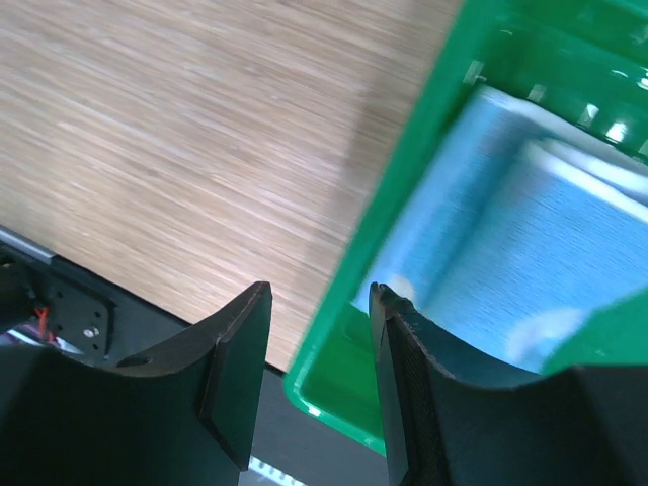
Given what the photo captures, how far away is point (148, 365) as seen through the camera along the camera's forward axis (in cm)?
7.0

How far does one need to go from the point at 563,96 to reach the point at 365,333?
18.2 centimetres

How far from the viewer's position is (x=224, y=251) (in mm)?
286

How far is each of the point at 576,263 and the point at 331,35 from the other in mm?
161

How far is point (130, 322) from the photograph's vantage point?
344 millimetres

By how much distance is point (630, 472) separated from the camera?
2.9cm

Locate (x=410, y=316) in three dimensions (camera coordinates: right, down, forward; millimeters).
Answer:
(23, 20, 107)

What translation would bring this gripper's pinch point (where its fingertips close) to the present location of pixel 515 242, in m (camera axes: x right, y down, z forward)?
(0.085, -0.018, 0.021)

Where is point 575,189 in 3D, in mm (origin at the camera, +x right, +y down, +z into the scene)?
(99, -21, 155)

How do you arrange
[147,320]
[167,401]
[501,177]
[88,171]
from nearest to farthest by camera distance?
[167,401] < [501,177] < [88,171] < [147,320]

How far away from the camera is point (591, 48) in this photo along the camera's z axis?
0.18 metres

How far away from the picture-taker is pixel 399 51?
202 millimetres

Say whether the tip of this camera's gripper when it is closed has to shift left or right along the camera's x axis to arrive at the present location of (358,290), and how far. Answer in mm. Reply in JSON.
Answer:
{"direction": "right", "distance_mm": 21}

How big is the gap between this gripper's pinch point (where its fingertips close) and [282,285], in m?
0.14

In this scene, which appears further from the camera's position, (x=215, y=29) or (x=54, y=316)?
(x=54, y=316)

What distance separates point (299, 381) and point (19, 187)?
11.05 inches

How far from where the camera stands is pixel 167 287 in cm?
31.7

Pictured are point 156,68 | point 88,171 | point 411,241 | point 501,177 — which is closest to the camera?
point 501,177

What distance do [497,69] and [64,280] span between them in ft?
1.19

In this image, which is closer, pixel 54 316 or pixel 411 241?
pixel 411 241

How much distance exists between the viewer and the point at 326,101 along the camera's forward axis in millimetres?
223

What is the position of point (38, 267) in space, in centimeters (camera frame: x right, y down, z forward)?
(-25.0, 2.2, 34.2)

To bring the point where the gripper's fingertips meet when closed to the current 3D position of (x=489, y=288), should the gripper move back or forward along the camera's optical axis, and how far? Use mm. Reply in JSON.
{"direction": "forward", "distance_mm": 33}

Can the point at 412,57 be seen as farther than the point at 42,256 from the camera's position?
No

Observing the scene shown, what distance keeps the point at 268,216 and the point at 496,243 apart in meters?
0.14

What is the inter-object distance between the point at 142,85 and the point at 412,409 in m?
0.26

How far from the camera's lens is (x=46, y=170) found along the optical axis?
0.30m
